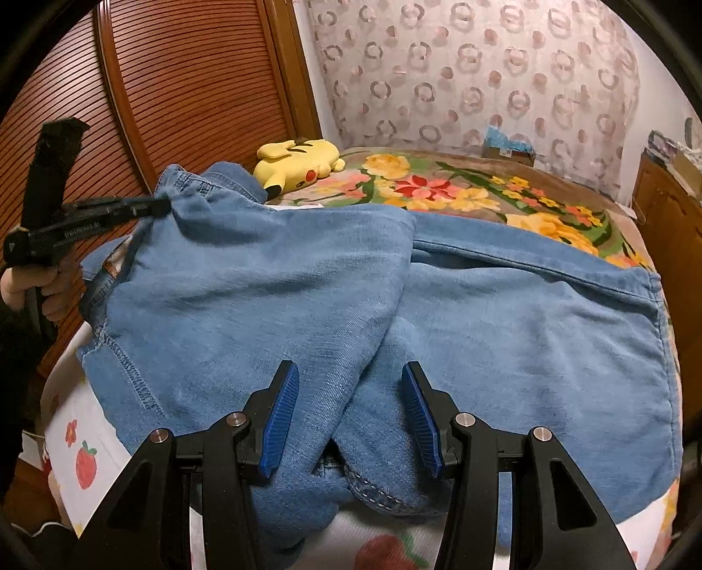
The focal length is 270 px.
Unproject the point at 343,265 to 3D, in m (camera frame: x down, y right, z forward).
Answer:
(-0.021, -0.003, 0.165)

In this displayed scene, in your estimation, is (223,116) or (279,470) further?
(223,116)

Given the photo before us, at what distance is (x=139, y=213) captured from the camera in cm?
18.1

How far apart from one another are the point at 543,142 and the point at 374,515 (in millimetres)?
1955

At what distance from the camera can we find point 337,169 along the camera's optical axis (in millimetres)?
1027

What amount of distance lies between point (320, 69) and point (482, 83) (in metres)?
1.177

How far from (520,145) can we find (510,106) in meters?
0.274

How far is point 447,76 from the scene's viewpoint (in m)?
1.196

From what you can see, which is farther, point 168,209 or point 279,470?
point 168,209

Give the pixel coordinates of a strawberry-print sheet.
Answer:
(85, 464)

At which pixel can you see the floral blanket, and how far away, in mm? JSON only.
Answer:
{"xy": [482, 192], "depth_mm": 810}

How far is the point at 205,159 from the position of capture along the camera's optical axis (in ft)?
2.487

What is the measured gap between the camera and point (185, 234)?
8.61 inches

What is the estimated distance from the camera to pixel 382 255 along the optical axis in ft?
0.535

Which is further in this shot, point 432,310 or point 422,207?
point 422,207

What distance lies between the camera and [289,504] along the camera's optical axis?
7.3 centimetres

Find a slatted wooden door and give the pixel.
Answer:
[175, 87]

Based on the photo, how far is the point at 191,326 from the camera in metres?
0.156

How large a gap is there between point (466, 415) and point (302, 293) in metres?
0.115

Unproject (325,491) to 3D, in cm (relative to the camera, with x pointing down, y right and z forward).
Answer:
(7.1, -0.8, 8.2)

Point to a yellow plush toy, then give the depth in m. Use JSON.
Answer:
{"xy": [303, 164], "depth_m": 0.899}
